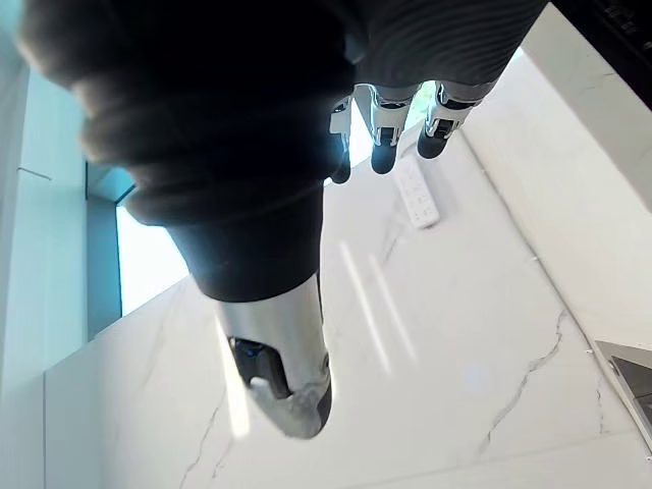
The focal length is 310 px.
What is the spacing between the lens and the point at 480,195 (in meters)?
0.759

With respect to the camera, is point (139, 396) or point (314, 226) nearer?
point (314, 226)

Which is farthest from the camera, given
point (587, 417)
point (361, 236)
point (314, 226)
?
point (361, 236)

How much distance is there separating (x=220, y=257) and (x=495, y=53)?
94mm

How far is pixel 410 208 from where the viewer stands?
0.842m

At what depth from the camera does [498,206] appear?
28.75 inches

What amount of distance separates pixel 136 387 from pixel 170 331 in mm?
301

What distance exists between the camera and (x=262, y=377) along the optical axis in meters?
0.072

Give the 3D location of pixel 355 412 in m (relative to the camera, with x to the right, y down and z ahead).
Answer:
(0.096, 0.411, 0.820)

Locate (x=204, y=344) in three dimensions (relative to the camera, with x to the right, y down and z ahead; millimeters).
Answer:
(-396, 302, 1064)

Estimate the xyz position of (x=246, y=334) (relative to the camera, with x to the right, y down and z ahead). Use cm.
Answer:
(-1.6, 1.7, 6.7)

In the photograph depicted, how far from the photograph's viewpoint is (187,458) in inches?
39.79

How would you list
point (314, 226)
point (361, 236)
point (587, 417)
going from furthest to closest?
point (361, 236) → point (587, 417) → point (314, 226)

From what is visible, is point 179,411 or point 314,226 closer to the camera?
point 314,226

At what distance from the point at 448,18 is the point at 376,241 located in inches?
32.24

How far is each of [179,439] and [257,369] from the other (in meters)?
1.236

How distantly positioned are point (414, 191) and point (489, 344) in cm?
42.7

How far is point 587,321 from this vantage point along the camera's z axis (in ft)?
1.681

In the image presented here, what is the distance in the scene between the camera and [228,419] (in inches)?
37.41

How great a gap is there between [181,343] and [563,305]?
1.146 meters

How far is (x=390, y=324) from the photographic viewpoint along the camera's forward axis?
81.5cm

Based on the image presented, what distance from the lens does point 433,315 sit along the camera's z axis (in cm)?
76.6

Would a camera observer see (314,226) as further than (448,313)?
No
